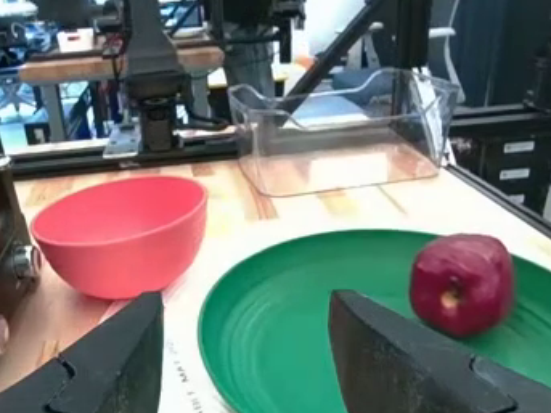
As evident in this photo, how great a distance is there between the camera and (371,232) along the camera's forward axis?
1.494ft

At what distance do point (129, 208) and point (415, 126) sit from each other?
0.364 metres

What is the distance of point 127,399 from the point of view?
0.234 ft

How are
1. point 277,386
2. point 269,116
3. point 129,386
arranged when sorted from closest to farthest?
point 129,386, point 277,386, point 269,116

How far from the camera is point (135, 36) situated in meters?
0.681

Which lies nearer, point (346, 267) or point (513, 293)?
point (513, 293)

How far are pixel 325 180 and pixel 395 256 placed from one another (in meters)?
0.222

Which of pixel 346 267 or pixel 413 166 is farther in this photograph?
pixel 413 166

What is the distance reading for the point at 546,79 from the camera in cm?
86.3

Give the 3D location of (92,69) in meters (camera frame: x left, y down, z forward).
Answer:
(0.799, -0.596, 2.195)

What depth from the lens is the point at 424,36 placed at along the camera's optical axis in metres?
0.765

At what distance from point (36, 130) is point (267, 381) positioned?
3161mm

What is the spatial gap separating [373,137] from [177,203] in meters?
0.274

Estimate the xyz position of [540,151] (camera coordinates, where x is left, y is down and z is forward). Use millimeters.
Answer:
(-403, -83, 872)

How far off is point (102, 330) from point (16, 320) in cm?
39.3

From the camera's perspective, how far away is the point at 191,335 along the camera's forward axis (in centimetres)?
39.5

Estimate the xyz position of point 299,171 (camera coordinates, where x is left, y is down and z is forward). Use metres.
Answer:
(-0.026, -0.042, 0.638)

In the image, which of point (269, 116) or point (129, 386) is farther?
point (269, 116)

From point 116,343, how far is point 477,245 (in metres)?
0.334

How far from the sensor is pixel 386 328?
8.7cm

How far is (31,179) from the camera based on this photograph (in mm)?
737

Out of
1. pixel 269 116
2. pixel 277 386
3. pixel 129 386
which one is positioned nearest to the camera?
pixel 129 386

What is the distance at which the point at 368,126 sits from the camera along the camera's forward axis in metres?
0.643
